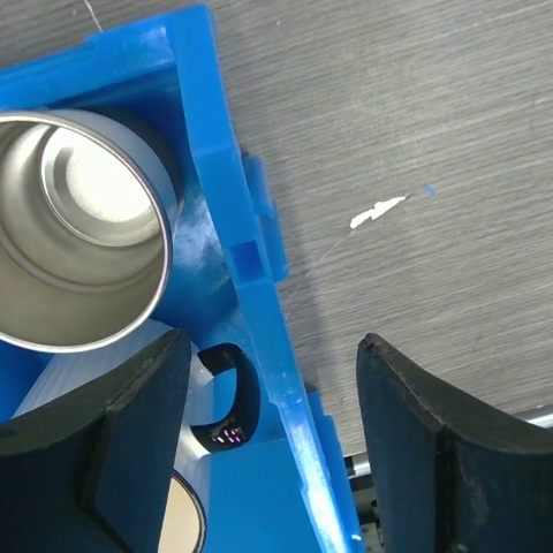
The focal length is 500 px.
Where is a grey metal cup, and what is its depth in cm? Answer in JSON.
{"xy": [46, 202], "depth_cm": 20.9}
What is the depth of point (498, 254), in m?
0.26
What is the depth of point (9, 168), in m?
0.18
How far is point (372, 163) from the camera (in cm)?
23.5
